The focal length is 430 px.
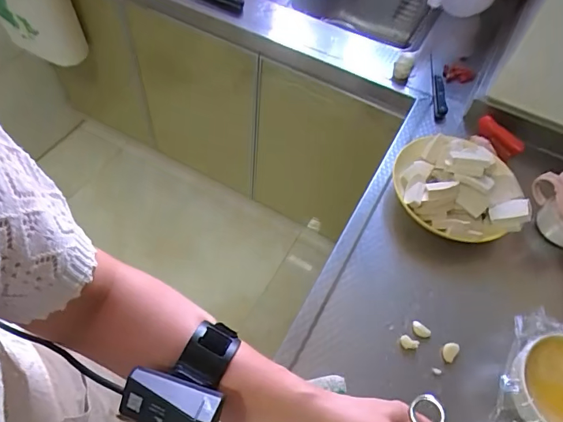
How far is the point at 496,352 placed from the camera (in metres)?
0.592

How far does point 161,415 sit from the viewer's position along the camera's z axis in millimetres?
291

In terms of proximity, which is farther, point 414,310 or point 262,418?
point 414,310

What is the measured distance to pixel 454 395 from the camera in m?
0.551

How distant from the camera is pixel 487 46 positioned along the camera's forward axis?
3.113 ft

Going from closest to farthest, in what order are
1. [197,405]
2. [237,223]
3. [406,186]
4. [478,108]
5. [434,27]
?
[197,405] < [406,186] < [478,108] < [434,27] < [237,223]

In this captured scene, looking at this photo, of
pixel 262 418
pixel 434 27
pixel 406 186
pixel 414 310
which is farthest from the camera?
pixel 434 27

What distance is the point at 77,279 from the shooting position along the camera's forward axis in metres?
0.308

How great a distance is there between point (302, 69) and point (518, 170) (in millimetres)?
493

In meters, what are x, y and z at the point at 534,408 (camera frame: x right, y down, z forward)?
(0.278, 0.217, 0.480)

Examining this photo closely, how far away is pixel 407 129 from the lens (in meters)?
0.788

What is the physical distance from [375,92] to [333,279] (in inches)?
19.88

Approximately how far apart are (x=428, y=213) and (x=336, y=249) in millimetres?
148

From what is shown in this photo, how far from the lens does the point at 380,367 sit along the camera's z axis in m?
0.570

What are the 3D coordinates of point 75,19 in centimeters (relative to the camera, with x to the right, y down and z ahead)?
(-57.4, -53.4, 120.5)

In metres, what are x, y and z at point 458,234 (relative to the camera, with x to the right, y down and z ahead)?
(0.255, 0.034, 0.630)

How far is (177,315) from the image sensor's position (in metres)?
0.344

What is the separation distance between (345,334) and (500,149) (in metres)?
0.414

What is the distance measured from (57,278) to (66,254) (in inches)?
0.68

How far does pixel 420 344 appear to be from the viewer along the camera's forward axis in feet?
1.894

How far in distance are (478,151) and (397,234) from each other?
7.19 inches

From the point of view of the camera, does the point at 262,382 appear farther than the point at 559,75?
No

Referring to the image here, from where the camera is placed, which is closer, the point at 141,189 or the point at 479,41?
the point at 479,41
